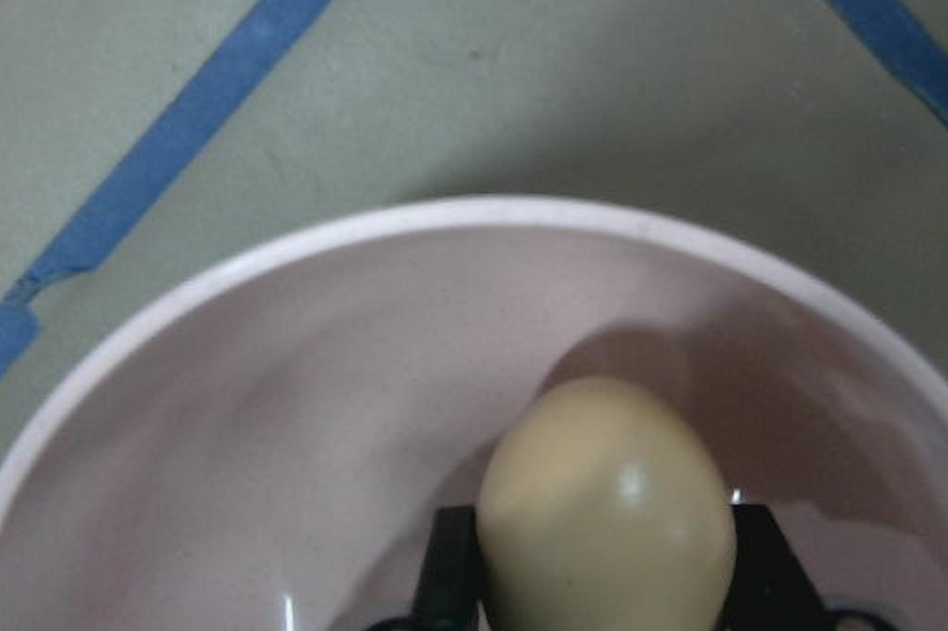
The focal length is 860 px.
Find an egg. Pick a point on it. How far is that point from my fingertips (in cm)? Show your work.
Where the fingertips would meet: pixel (599, 560), depth ≈ 16.0 cm
Egg: pixel (604, 499), depth ≈ 13.8 cm
Ahead = object depth - fingertip depth = 13.8 - 16.0 = -2.2 cm
Right of the fingertips ≈ -0.1 cm
Down from the fingertips ≈ -1.8 cm
Total distance = √(ahead² + right² + down²) = √((-2.2)² + (-0.1)² + (-1.8)²) = 2.8 cm
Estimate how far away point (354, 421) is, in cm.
17.0
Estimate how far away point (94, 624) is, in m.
0.128
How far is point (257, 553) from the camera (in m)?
0.165
